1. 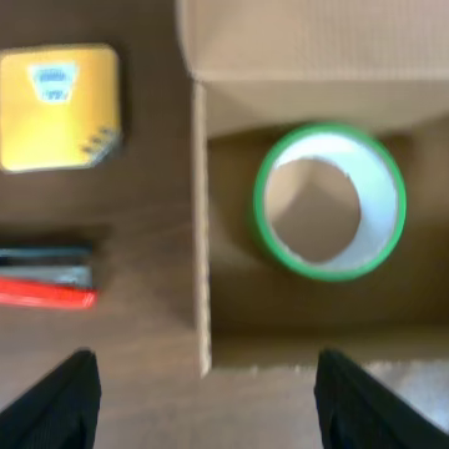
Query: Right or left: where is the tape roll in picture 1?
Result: right
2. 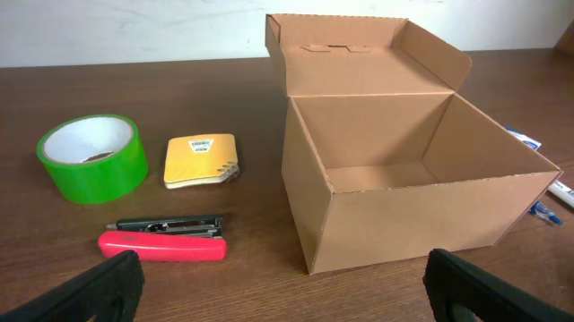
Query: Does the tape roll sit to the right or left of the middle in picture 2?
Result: left
